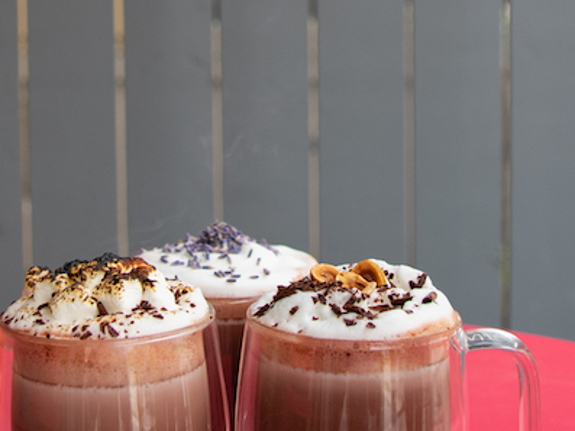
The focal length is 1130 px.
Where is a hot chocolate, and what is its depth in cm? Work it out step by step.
Pixel: (229, 278)
Edge pixels: (200, 233), (233, 402)
Span in pixels = √((233 - 200)² + (402 - 233)²) = 172 px
True span ≈ 7.5 cm
Distance from the camera = focal length · true span / span in pixels = 1130 · 7.5 / 172 = 49.3 cm
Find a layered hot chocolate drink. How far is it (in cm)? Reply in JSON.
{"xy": [354, 423], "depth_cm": 41.6}
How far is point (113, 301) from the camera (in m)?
0.422
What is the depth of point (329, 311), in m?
0.421
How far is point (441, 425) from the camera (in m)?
0.424
